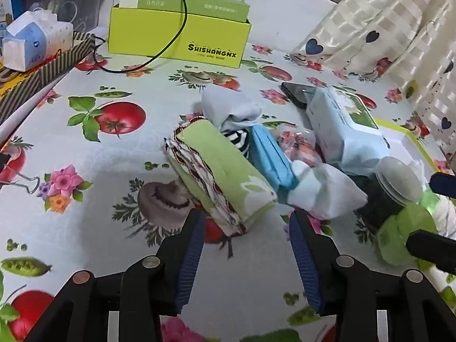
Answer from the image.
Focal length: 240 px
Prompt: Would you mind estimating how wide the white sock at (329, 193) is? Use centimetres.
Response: 5.0

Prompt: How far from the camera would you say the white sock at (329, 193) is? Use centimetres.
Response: 19.6

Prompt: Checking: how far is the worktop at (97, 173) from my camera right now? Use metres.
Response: 0.194

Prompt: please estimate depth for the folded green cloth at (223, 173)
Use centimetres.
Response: 19.1

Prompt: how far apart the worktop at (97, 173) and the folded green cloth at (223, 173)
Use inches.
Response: 4.7

